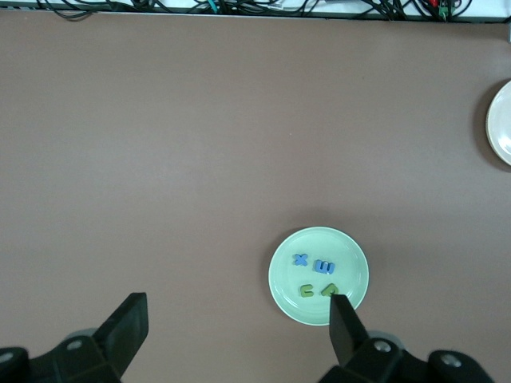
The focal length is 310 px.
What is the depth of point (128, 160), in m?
0.627
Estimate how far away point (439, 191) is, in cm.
64.3
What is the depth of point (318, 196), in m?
0.638
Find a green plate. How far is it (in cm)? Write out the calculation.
Pixel: (295, 271)
Edge pixels: (275, 299), (361, 250)
Size in pixels = sqrt((361 - 275)**2 + (299 - 250)**2) = 99 px
Actual size ~ 19.8 cm
Depth = focal length * actual size / size in pixels = 310 * 19.8 / 99 = 62.0 cm
